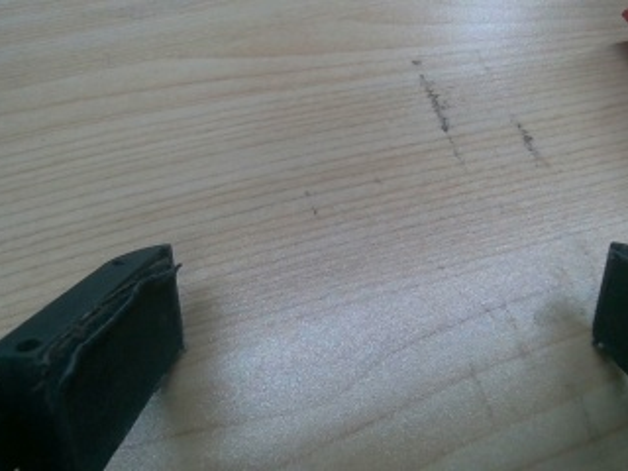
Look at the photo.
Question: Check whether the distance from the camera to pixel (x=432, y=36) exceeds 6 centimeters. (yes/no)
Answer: Yes

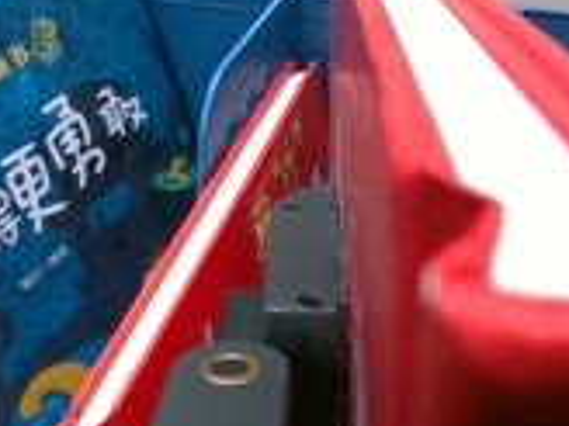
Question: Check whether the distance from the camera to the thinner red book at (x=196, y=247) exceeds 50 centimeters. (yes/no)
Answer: No

